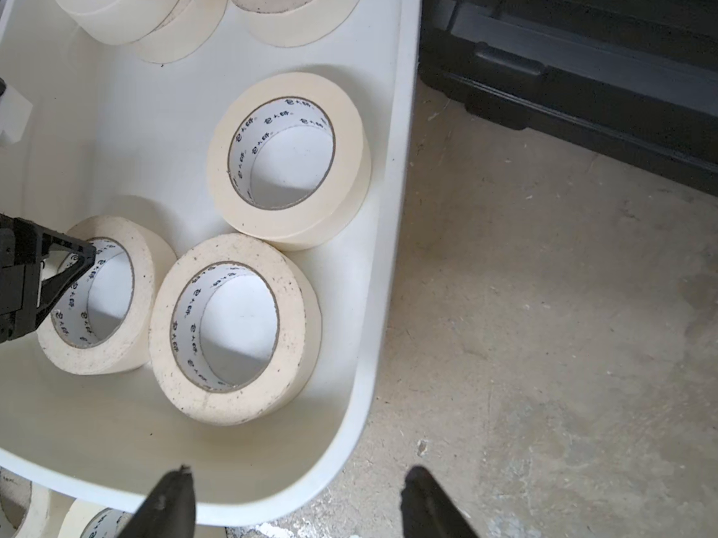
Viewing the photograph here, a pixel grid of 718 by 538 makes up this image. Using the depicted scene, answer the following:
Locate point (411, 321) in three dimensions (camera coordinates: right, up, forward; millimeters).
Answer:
(32, -32, 287)

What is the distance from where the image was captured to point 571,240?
0.28m

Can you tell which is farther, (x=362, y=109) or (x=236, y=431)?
(x=362, y=109)

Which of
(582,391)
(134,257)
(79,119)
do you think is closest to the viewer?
(582,391)

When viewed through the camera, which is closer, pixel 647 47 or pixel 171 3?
pixel 647 47

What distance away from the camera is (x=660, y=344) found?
0.27 meters

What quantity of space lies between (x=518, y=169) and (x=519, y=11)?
0.09 m

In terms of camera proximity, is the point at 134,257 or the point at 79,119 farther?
the point at 79,119

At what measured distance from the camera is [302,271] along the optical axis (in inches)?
11.92

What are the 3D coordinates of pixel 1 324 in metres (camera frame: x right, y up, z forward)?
(-0.204, -0.030, 0.209)

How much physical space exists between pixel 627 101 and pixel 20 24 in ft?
1.41

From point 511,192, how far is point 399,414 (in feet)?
0.50

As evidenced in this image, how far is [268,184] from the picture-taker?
12.63 inches

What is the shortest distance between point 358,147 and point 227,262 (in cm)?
11.2

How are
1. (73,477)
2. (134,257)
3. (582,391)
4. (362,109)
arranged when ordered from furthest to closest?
(362,109), (134,257), (582,391), (73,477)

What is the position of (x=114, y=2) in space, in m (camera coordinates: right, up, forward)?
(-0.191, 0.194, 0.292)

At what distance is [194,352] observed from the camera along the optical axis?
0.29 m

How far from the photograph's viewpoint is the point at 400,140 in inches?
8.35

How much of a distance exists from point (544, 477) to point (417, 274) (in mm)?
129

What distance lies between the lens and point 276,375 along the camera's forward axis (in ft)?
0.83

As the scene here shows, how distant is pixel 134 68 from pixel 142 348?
0.26m

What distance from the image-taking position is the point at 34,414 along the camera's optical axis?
267 mm

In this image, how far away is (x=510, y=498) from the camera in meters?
0.26
